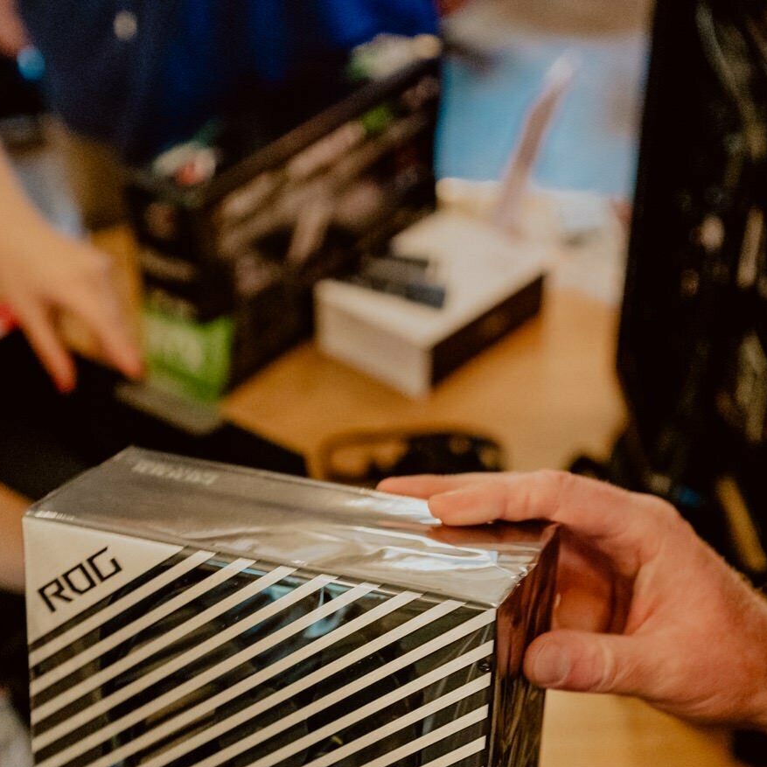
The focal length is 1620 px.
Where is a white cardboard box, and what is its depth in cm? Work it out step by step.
Position in the image: (435, 332)
Edge pixels: (331, 356), (540, 252)
Span in the image = √((540 − 331)² + (356 − 252)²) = 233 px
Physical span ≈ 17.5 cm
Distance = focal length × physical span / span in the image = 1620 × 17.5 / 233 = 121.7 cm
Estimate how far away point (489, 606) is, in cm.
58.5
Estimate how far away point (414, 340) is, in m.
1.16
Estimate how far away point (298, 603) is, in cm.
61.2
